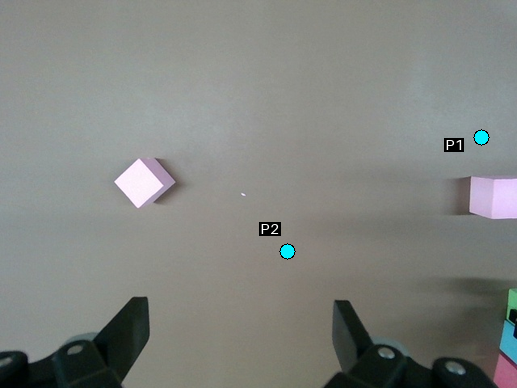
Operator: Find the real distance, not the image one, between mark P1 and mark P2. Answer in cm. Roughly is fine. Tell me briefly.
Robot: The straight-line distance between mark P1 and mark P2 is 39 cm.
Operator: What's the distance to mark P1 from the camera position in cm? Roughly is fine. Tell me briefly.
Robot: The distance between the lens and mark P1 is 53 cm.
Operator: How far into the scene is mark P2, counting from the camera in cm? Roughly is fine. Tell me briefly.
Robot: Mark P2 sits 58 cm from the camera.
